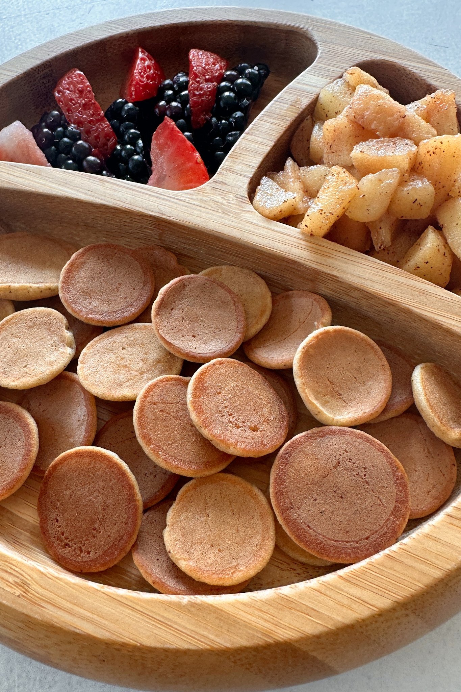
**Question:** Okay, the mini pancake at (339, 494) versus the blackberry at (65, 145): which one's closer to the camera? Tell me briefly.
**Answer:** Should be the mini pancake.

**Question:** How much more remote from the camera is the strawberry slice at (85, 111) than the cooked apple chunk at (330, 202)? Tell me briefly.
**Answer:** That's about 4 centimeters.

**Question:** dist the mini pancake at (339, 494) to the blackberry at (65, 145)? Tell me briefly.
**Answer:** Roughly 15 centimeters.

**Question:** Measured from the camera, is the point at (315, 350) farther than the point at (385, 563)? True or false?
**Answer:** true

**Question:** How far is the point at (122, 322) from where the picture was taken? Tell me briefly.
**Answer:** Roughly 26 centimeters from the viewpoint.

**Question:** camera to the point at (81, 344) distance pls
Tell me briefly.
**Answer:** Maybe 26 centimeters.

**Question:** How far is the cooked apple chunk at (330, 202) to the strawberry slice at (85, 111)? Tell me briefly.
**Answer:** 10 centimeters

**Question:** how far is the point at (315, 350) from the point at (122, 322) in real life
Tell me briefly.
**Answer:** 6 centimeters

